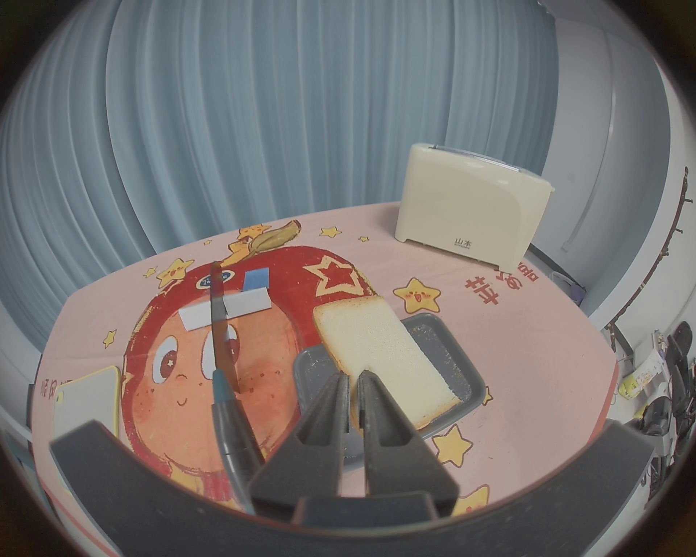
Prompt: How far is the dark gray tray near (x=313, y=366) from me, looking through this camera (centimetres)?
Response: about 16.6 centimeters

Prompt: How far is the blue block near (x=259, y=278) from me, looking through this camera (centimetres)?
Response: about 26.0 centimeters

